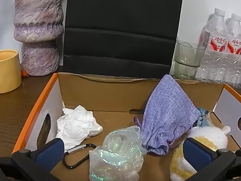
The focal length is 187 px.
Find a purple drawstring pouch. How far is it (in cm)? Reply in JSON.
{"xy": [166, 120], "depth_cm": 26.2}
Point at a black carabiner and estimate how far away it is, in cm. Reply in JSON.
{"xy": [77, 156], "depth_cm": 23.8}
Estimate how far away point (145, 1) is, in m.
0.368
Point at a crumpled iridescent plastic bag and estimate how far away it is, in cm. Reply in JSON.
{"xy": [116, 162], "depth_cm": 17.7}
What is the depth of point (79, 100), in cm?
32.8
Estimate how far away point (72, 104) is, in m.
0.330
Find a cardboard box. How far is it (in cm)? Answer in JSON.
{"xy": [235, 96], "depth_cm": 31.0}
